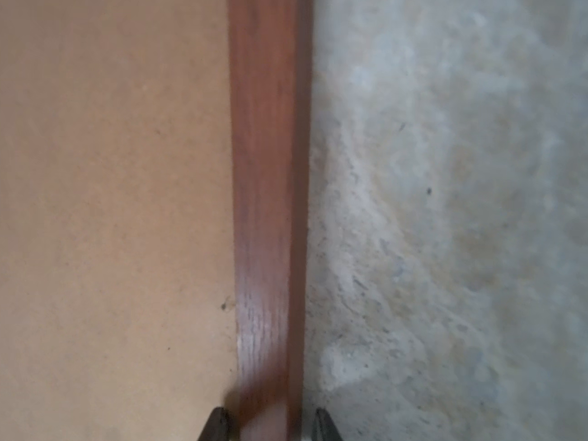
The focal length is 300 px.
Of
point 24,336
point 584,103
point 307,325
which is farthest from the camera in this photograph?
point 24,336

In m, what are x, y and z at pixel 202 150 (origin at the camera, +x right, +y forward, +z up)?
(-0.026, 0.087, 0.018)

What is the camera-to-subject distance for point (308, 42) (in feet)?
0.25

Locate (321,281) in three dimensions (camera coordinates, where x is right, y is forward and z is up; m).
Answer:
(0.007, 0.085, -0.017)

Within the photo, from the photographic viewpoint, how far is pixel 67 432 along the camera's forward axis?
0.13m

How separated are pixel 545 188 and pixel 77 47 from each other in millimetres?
127

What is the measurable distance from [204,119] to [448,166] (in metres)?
0.06

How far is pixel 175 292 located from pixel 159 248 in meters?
0.01

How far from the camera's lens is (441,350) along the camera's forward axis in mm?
79

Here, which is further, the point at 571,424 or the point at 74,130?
the point at 74,130

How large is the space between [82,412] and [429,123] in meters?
0.17

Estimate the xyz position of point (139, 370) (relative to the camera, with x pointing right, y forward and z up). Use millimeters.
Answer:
(-58, 107, -53)

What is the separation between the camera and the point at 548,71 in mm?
68

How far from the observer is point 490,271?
74mm

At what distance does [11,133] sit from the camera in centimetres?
10.4

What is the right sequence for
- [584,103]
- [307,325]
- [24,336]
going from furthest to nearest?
[24,336], [307,325], [584,103]

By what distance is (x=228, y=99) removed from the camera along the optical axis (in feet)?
0.27

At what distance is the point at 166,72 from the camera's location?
3.37 inches

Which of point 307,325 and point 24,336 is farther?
point 24,336

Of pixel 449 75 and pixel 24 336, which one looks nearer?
pixel 449 75

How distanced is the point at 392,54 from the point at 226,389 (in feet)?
0.34

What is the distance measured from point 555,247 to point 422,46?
5.1 cm

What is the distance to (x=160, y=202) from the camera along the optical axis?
0.09m
